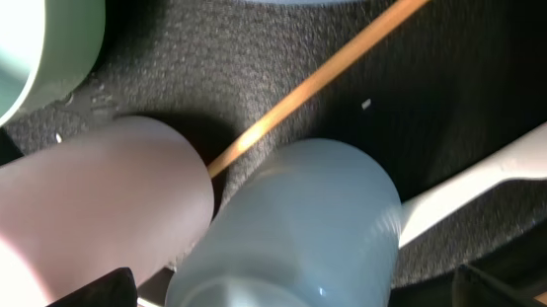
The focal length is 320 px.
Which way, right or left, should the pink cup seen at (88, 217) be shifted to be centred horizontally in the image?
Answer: right
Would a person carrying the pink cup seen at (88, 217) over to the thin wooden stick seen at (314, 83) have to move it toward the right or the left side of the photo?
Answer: right
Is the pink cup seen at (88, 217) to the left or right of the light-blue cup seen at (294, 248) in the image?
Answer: left
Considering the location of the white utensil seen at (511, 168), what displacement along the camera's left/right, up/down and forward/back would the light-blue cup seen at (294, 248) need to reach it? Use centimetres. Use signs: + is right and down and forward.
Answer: [9.3, -2.3, 4.7]
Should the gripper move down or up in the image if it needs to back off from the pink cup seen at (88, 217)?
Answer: down
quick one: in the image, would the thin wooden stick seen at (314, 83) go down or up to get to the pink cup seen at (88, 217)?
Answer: down
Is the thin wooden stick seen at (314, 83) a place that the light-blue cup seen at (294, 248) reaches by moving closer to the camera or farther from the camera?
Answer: farther
